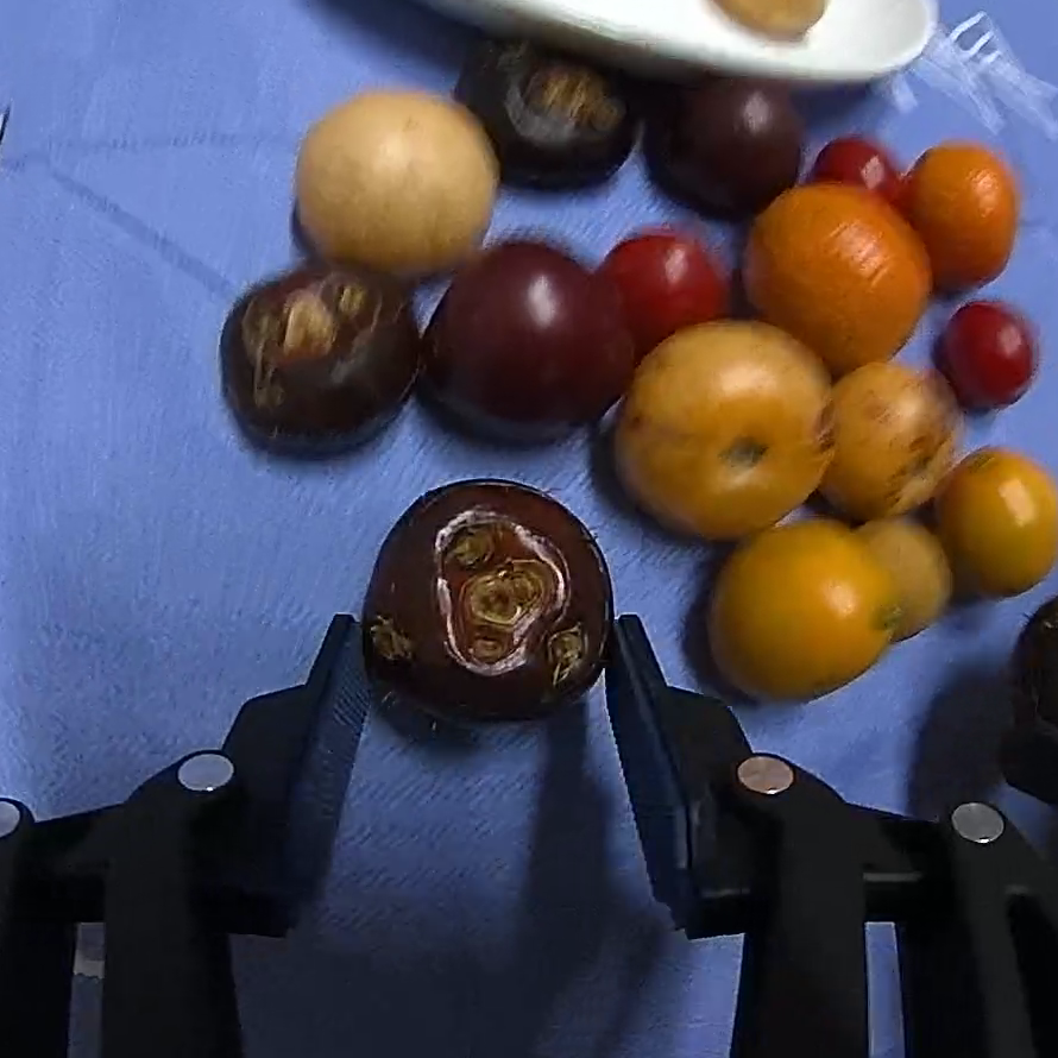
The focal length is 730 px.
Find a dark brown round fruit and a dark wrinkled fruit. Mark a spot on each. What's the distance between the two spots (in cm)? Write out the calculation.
Dark brown round fruit: at (560, 126), depth ≈ 16.4 cm
Dark wrinkled fruit: at (487, 598), depth ≈ 11.3 cm
Difference across the image ≈ 10.3 cm
Depth difference = 16.4 − 11.3 = 5.1 cm
Straight-line distance = √(difference across the image² + depth difference²) = √(10.3² + 5.1²) = 11.5 cm
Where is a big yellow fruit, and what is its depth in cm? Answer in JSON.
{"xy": [805, 609], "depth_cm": 12.4}
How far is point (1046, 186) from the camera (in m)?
0.240
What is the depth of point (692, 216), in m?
0.186
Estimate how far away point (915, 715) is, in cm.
15.5
